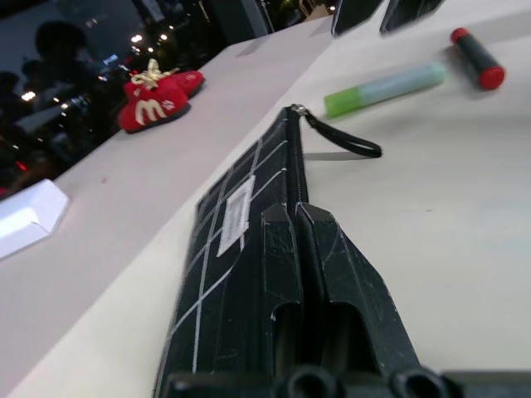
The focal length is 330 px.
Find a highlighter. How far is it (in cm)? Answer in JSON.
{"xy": [384, 87], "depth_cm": 30.5}
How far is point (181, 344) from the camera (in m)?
0.135
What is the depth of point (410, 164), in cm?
22.7
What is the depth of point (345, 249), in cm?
7.1
